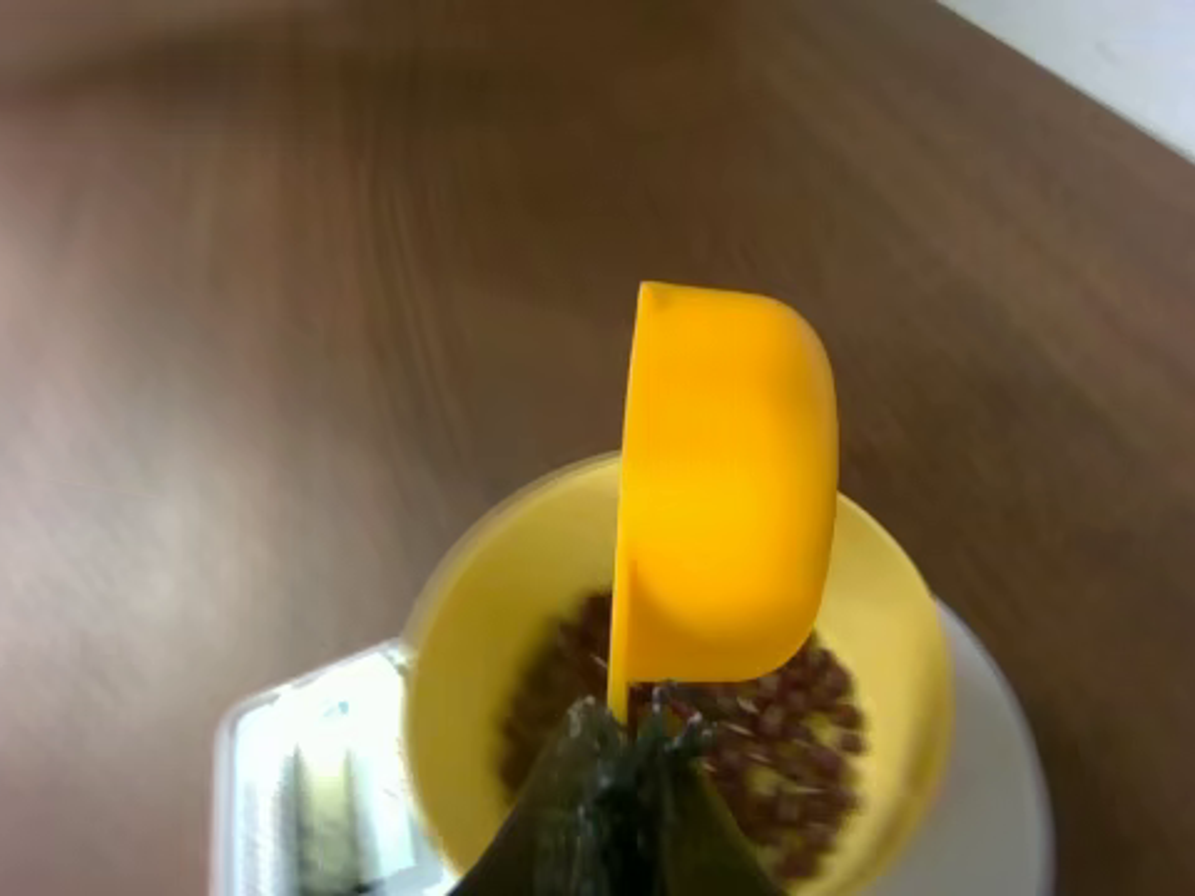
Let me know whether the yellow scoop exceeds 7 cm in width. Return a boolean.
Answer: False
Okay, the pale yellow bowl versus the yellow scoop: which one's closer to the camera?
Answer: Should be the yellow scoop.
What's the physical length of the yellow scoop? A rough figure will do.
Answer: Around 6 cm, longest side.
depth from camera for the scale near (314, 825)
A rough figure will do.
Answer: Depth: 23 cm.
